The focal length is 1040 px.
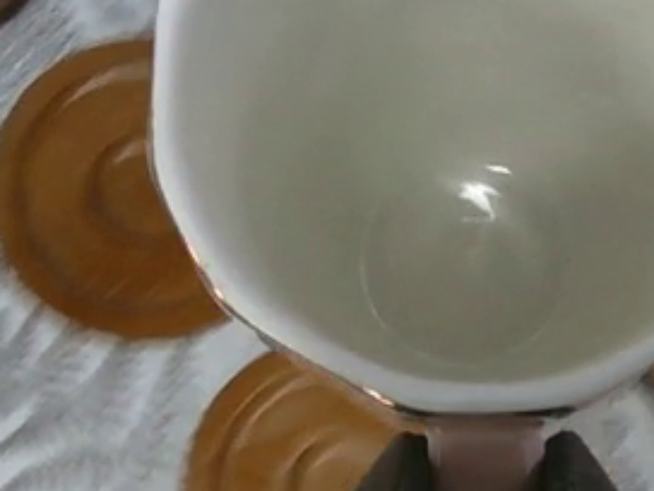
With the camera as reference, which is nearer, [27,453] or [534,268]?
[534,268]

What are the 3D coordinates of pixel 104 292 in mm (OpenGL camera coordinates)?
(-75, -17, -375)

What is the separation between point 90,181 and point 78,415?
0.268 ft

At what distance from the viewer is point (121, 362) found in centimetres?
37.7

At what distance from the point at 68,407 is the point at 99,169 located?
84mm

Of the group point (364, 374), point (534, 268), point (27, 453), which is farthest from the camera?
point (27, 453)

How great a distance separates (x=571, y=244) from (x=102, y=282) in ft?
0.80

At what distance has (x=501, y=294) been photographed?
16.1 centimetres

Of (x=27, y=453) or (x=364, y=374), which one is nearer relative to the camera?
(x=364, y=374)

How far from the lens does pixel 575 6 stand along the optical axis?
0.15 metres

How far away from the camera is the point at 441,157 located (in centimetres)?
17.3

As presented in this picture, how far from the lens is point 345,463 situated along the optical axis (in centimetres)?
35.5

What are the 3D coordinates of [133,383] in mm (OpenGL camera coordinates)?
(-66, -49, -375)

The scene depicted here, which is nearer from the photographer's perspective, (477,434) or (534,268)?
(477,434)

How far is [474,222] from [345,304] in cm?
3.0

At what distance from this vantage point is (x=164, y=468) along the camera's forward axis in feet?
1.21

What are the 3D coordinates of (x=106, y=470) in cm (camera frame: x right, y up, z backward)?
(-7.5, -7.8, -37.1)

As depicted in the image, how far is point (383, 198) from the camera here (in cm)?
17.2

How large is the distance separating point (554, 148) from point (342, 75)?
0.117 feet

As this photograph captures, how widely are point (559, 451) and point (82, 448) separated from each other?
0.28m

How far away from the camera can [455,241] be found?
16.9cm

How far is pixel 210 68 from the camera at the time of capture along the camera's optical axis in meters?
0.14

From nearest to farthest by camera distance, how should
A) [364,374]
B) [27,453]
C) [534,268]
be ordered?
[364,374]
[534,268]
[27,453]
